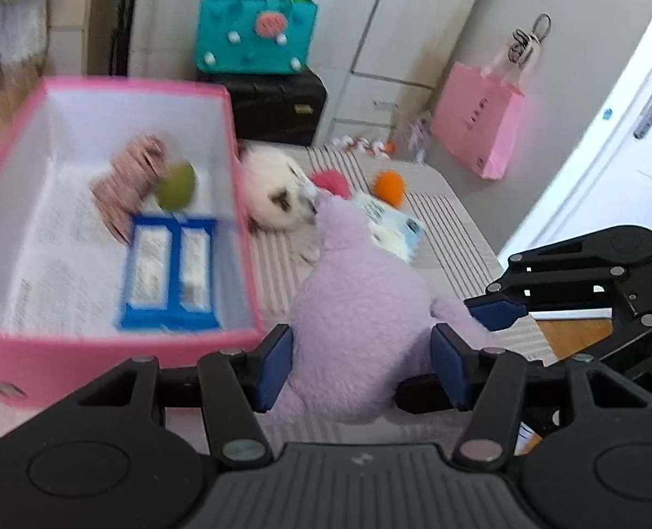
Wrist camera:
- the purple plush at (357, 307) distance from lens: 154 mm
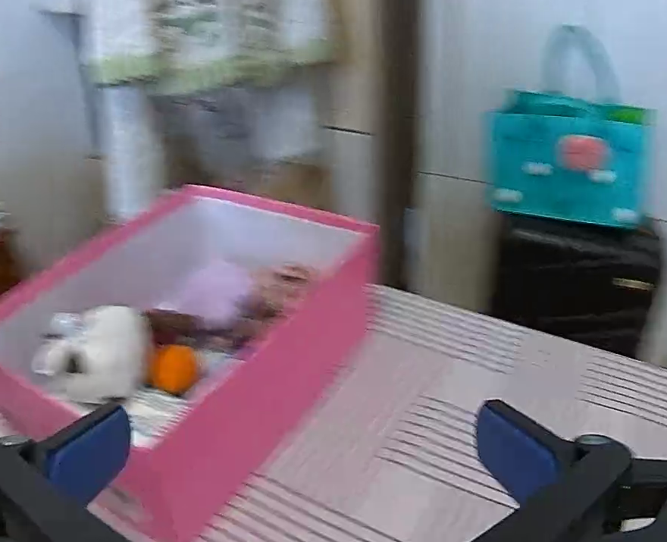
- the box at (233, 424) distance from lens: 319 mm
